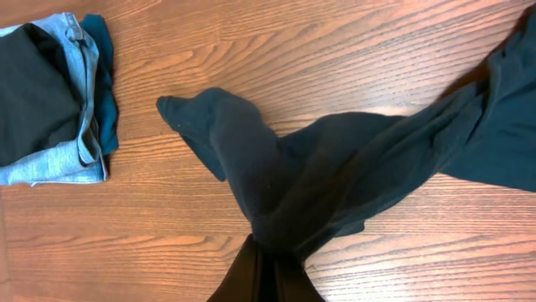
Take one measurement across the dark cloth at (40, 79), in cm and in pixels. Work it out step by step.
Actual size ~ 16.5 cm
Opposite edges: (40, 28), (40, 149)
Size in pixels = 149 - 28 = 121 px
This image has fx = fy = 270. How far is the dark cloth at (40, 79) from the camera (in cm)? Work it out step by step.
Distance = focal length * actual size / size in pixels = 270 * 16.5 / 121 = 36.8 cm
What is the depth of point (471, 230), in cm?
31.7
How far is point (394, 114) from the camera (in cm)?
33.6
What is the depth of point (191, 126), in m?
0.384
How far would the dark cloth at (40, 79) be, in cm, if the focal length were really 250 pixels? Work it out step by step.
Distance = focal length * actual size / size in pixels = 250 * 16.5 / 121 = 34.1 cm
